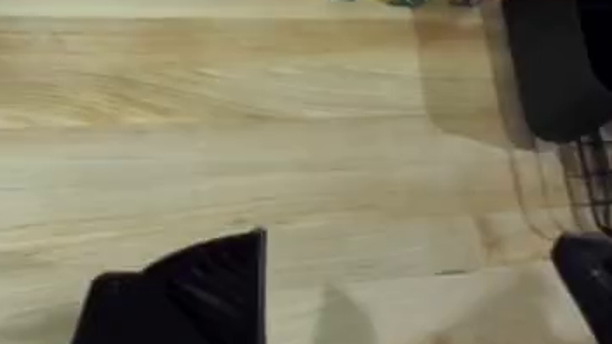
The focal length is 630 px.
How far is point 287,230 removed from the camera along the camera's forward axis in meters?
0.489

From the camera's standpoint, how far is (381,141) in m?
0.539

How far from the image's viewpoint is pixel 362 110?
0.543 meters

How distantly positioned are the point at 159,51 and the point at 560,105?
0.313m

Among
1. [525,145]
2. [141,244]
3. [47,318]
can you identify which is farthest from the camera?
[525,145]

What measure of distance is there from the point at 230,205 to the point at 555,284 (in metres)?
0.282

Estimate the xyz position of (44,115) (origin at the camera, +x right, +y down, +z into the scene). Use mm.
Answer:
(-195, -42, 464)

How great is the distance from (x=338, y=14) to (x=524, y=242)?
254 millimetres

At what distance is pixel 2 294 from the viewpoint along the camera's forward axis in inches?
16.34

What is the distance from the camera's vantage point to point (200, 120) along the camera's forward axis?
0.498 m

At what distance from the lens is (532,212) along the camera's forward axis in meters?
0.558

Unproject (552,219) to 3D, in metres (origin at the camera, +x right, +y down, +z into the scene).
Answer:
(0.213, 0.042, 0.562)

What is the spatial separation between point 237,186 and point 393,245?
0.441 ft

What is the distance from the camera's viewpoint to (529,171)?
22.51 inches

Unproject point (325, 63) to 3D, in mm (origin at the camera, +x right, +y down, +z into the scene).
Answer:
(16, -92, 549)

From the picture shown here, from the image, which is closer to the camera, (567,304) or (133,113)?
(133,113)

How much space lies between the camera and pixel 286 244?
485mm

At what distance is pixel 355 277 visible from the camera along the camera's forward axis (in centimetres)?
49.2

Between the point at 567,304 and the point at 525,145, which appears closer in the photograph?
the point at 567,304

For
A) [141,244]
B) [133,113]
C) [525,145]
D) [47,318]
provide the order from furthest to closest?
[525,145], [133,113], [141,244], [47,318]

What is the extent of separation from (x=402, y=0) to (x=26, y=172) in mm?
353

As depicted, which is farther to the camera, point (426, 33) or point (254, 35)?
point (426, 33)

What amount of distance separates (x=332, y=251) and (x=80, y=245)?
18.9cm
